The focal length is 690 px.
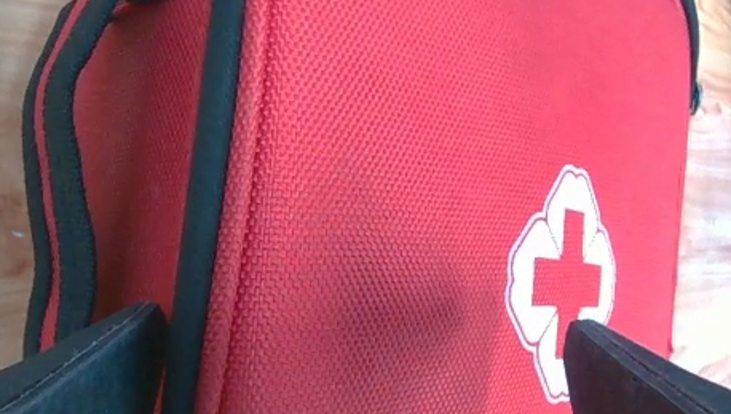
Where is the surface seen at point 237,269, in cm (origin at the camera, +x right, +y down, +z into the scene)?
(-2.3, 1.1, 12.5)

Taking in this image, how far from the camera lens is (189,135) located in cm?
13.2

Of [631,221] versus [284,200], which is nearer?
[284,200]

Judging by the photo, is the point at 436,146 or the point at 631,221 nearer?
the point at 436,146

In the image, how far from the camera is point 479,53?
172 mm

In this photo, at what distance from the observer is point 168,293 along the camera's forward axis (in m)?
0.13

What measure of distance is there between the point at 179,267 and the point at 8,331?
9.9 centimetres

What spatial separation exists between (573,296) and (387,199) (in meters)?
0.08

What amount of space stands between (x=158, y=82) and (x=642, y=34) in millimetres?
169

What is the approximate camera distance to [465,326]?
0.550ft

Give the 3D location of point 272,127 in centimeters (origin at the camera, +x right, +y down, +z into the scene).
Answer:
(-1.7, -1.5, 13.0)

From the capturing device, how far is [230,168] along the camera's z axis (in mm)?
126

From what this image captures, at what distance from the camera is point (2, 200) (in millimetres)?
194

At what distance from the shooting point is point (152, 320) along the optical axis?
0.449 feet

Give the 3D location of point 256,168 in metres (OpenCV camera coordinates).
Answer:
(-0.020, -0.007, 0.128)

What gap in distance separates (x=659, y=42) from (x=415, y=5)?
0.428 feet

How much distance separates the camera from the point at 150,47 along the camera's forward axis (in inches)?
5.82

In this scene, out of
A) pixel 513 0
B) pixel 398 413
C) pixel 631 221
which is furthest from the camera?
pixel 631 221

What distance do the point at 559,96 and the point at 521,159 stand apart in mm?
28

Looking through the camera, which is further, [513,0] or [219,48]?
[513,0]

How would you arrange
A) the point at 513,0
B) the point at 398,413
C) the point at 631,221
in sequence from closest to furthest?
1. the point at 398,413
2. the point at 513,0
3. the point at 631,221

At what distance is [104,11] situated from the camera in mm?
149
